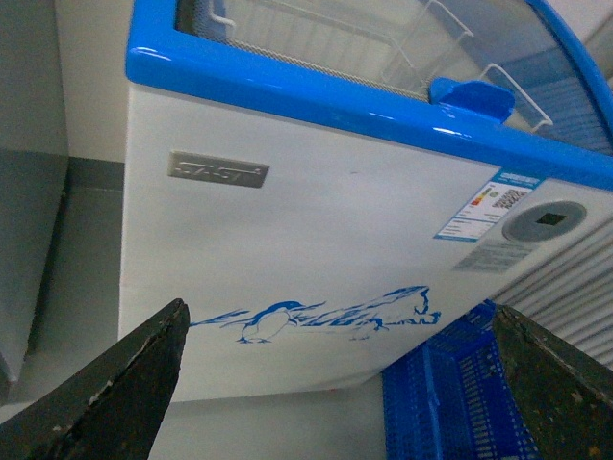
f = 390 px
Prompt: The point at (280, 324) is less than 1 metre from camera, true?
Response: yes

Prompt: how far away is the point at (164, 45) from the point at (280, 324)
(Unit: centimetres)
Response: approximately 39.1 centimetres

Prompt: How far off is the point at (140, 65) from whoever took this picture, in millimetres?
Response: approximately 206 millimetres

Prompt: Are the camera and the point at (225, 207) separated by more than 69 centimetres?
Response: no

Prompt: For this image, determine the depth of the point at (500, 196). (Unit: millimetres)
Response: approximately 364 millimetres

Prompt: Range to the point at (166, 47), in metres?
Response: approximately 0.206 metres

